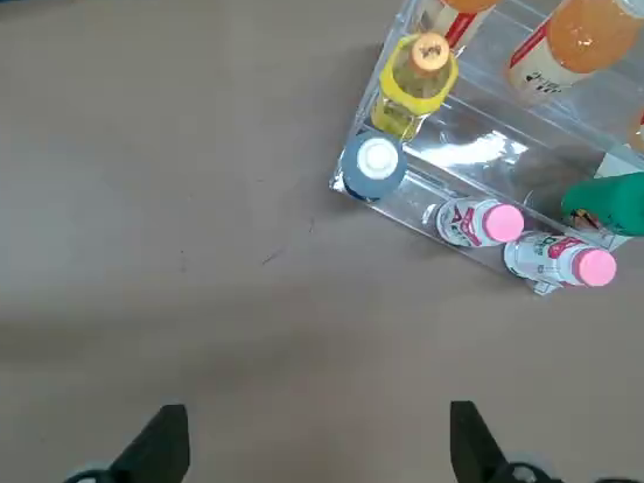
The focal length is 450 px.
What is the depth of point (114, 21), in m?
0.636
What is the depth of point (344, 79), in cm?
64.3
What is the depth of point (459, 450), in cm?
13.0
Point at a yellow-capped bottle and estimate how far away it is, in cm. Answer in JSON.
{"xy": [420, 71], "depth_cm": 34.7}
